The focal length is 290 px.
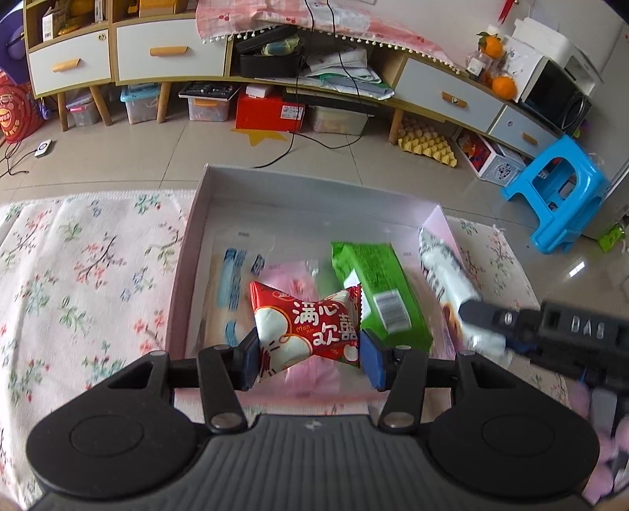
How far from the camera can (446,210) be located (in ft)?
2.998

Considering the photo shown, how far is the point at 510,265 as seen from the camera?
0.347 meters

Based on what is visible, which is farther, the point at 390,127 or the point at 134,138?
the point at 390,127

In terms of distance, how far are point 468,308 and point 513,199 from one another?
1315mm

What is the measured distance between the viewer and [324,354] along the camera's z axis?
0.134m

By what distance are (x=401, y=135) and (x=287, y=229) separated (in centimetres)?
99.2

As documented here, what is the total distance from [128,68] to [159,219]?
0.798m

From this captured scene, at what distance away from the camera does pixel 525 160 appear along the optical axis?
106.1 centimetres

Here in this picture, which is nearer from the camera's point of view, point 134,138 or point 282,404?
point 282,404

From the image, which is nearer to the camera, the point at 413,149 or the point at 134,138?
the point at 134,138

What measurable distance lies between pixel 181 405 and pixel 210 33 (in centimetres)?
87.8

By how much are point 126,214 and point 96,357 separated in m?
0.143

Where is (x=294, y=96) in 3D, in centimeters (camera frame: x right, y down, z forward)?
(-5.5, -54.5, 81.8)

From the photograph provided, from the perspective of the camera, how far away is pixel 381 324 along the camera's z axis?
20.0 centimetres

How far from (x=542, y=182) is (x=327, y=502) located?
1.654m

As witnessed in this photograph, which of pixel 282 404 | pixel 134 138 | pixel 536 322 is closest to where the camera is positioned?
pixel 536 322

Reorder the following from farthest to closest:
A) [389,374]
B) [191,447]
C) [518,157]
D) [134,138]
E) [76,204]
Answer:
1. [518,157]
2. [134,138]
3. [76,204]
4. [389,374]
5. [191,447]

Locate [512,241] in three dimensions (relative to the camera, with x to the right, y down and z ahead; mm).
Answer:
(777, -99, 937)

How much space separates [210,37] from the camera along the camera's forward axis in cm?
59.7

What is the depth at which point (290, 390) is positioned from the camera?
0.178 meters

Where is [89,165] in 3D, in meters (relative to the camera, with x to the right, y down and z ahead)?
(-0.705, -0.322, 0.686)

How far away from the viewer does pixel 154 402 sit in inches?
2.37

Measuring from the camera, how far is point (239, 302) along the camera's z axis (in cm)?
19.9
